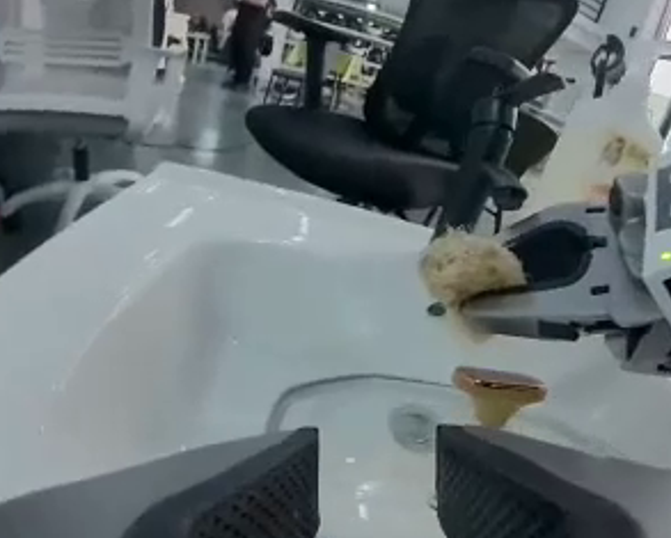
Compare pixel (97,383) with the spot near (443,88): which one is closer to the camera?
Pixel (97,383) is closer.
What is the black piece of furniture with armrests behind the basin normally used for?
Sitting on
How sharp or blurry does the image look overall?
Somewhat soft and blurry
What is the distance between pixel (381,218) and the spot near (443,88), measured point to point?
They're about 69.3 cm apart.
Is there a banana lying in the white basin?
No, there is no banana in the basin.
